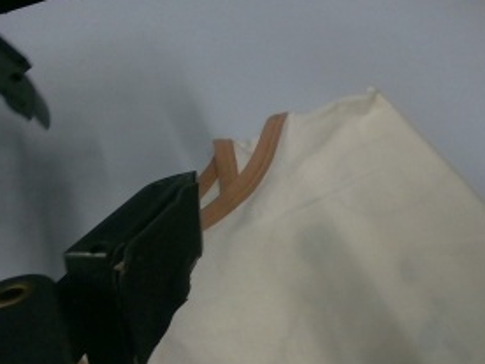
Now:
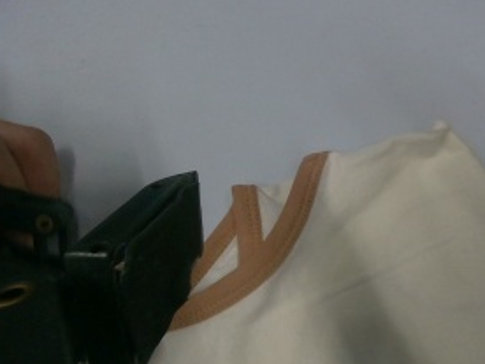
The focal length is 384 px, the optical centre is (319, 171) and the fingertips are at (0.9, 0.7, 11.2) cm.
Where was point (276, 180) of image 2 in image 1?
[247, 136]
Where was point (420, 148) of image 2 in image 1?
[356, 107]
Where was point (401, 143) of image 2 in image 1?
[342, 104]
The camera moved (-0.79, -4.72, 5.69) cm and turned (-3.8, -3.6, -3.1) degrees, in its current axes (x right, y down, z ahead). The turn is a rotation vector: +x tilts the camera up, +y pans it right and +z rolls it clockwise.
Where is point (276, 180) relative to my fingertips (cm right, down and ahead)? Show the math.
In image 1: (247, 136)
Lens distortion: small
With the camera's turn undone = (247, 136) rotated by (3.8, 3.6, 3.1) degrees = (274, 107)
Disparity in y = 107 − 180 = -73 px
Pixels from centre = 107 − 171 = -64 px
Depth = (focal length × move down − pixels from centre × move ahead) / disparity = (384 × (-4.72) − (-64) × 5.69) / (-73) = (-1812.48 − (-364.16)) / (-73) = -1448.32 / (-73) = 19.8 cm
Right of the camera = (x − centre x) × depth / focal length = (276 − 319) × 19.8 / 384 = -2.2 cm
Down from the camera = (y − centre y) × depth / focal length = (180 − 171) × 19.8 / 384 = 0.5 cm
Offset = (right, down, depth) − fingertips = (-2.2, 0.5, 19.8) − (0.9, 0.7, 11.2) = (-3.1, -0.2, 8.6) cm
If I closed now, would that point be between the fingertips? no
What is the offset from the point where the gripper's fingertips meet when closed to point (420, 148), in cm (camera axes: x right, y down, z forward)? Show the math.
In image 1: (356, 107)
Lens distortion: small
With the camera's turn undone = (356, 107) rotated by (3.8, 3.6, 3.1) degrees = (385, 83)
Disparity in y = 83 − 148 = -65 px
Pixels from centre = 83 − 171 = -88 px
Depth = (focal length × move down − pixels from centre × move ahead) / disparity = (384 × (-4.72) − (-88) × 5.69) / (-65) = (-1812.48 − (-500.72)) / (-65) = -1311.76 / (-65) = 20.2 cm
Right of the camera = (x − centre x) × depth / focal length = (420 − 319) × 20.2 / 384 = 5.3 cm
Down from the camera = (y − centre y) × depth / focal length = (148 − 171) × 20.2 / 384 = -1.2 cm
Offset = (right, down, depth) − fingertips = (5.3, -1.2, 20.2) − (0.9, 0.7, 11.2) = (4.4, -1.9, 9.0) cm
If I closed now, would that point be between the fingertips? no
